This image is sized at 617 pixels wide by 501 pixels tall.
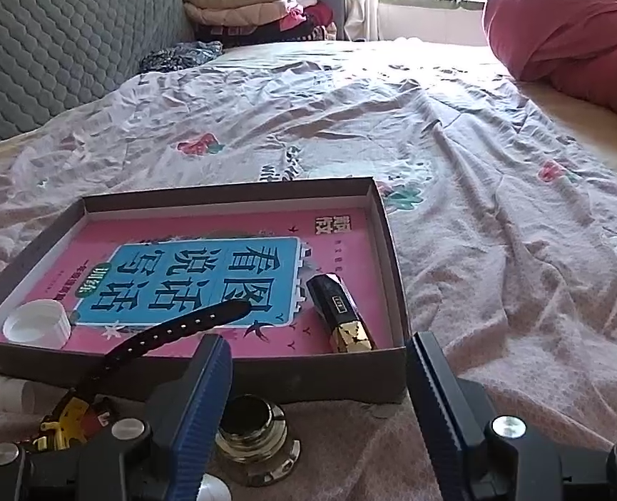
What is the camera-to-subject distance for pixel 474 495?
0.064 metres

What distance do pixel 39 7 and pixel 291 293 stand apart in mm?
1102

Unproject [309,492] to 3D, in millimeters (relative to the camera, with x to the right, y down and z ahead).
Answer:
(0, 110, 177)

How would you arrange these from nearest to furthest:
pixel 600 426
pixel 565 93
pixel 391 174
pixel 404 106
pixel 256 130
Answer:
pixel 600 426 < pixel 391 174 < pixel 256 130 < pixel 404 106 < pixel 565 93

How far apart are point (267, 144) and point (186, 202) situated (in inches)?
8.82

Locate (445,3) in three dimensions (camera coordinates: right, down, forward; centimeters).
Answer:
(91.2, -165.2, 249.3)

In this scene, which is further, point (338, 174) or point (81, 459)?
point (338, 174)

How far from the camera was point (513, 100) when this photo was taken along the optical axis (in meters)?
0.734

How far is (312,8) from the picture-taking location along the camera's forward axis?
86.35 inches

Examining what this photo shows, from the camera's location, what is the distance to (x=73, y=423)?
184mm

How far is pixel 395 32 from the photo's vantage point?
263.3 cm

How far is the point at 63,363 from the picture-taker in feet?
0.717

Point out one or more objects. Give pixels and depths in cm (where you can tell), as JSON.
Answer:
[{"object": "round glass jar", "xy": [253, 434]}, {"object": "shallow cardboard box", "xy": [253, 375], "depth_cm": 21.3}, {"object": "pink book", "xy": [183, 260], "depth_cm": 34.9}, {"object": "white cap", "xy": [37, 323], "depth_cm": 26.0}, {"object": "black-and-gold lighter", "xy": [343, 312], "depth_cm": 24.5}, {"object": "black strap", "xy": [183, 326], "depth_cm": 20.4}]

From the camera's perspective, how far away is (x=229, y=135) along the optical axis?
64.1cm

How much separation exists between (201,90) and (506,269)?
0.780 meters

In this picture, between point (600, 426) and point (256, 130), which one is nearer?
point (600, 426)

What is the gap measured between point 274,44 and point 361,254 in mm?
1660

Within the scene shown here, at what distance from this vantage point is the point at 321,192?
0.405 meters
